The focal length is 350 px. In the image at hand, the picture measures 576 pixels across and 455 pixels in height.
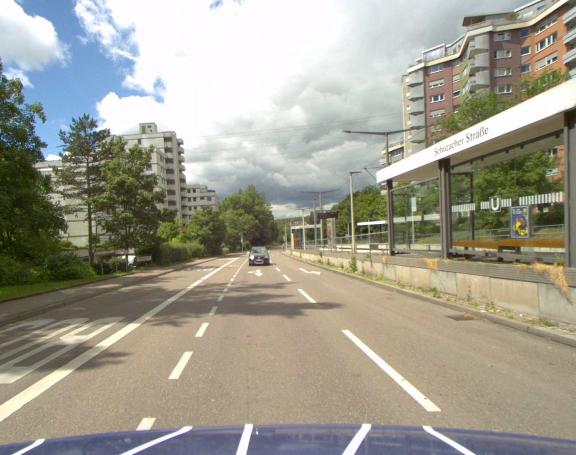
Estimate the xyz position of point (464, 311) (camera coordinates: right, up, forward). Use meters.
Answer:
(3.65, -1.81, 7.76)

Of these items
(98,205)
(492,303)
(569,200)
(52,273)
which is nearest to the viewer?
(569,200)

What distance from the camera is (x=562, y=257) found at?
6216mm

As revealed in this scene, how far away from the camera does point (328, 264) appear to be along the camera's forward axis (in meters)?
23.0

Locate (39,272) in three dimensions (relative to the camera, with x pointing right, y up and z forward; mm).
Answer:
(-13923, -2495, 17709)

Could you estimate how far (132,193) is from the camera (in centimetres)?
2353

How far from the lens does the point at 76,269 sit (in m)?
17.8

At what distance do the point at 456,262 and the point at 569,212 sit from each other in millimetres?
3517

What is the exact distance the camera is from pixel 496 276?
24.3 ft

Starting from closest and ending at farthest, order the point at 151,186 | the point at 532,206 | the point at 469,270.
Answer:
the point at 532,206, the point at 469,270, the point at 151,186

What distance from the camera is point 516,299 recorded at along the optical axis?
686cm

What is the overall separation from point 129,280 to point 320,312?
12.4 meters

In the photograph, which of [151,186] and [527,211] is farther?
[151,186]

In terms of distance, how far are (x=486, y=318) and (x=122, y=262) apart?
23.6 metres

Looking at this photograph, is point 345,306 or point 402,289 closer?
point 345,306

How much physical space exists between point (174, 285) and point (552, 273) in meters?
12.9

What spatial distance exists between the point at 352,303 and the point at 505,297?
354 centimetres

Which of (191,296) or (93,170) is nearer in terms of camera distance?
(191,296)

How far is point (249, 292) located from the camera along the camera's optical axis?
12.3 m

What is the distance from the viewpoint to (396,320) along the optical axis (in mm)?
7530

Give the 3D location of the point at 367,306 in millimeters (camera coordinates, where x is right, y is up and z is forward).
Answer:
(1962, -2060, 9161)

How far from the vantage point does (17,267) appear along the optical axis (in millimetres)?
16905

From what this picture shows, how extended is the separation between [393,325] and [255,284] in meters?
8.36
